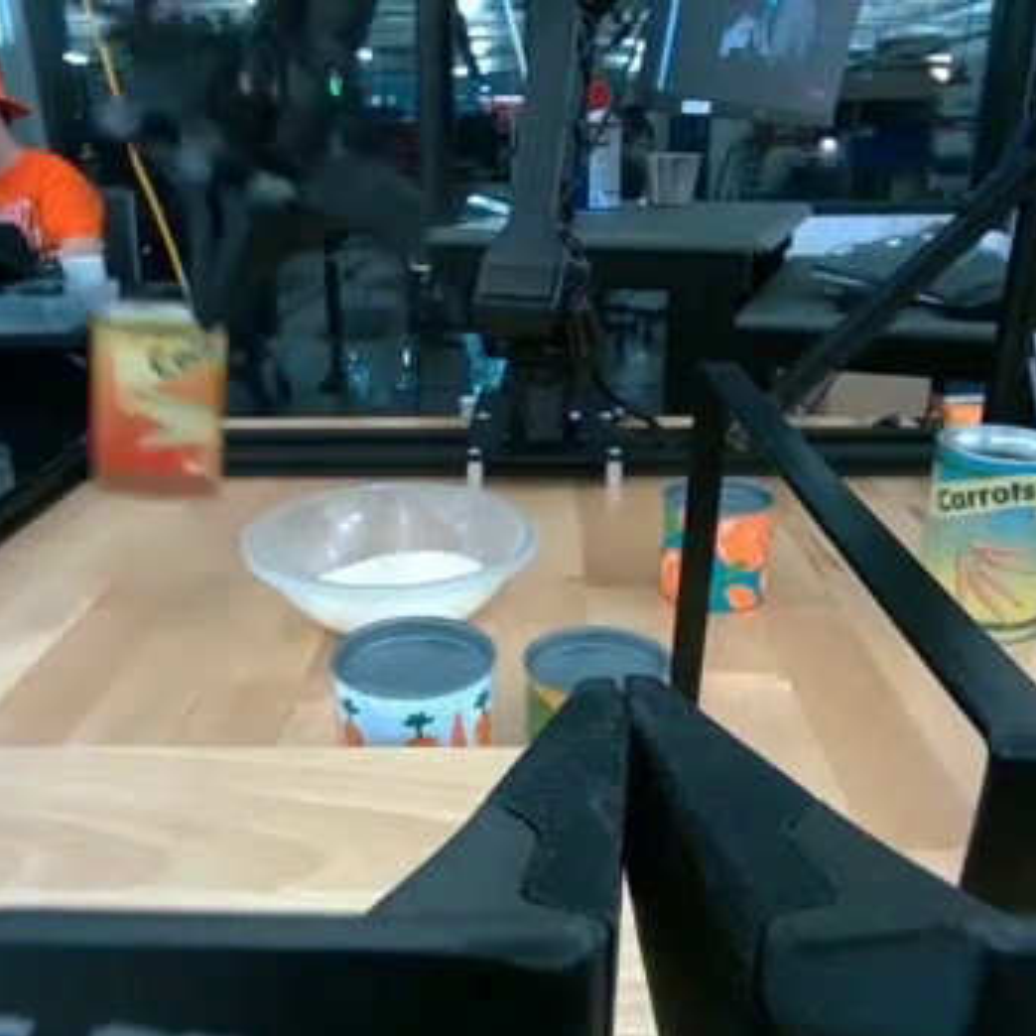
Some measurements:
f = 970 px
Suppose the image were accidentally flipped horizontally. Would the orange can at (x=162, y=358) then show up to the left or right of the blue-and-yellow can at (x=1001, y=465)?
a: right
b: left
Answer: a
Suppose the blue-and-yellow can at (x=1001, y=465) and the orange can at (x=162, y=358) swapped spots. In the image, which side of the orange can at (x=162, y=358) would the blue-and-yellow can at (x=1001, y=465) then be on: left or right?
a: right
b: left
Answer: b
